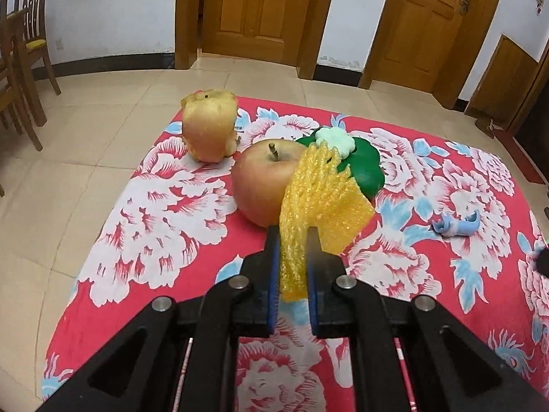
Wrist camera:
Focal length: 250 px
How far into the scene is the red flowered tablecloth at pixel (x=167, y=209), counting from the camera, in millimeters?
Maybe 192 mm.
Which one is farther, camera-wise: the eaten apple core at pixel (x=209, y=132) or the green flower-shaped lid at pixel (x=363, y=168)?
The green flower-shaped lid is farther.
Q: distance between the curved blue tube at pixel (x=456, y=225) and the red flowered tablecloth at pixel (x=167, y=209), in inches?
Approximately 10.5 in.
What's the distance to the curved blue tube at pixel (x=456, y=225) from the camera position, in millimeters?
Somewhere near 209 mm.
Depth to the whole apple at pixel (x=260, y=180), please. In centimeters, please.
Looks like 16.4 cm.
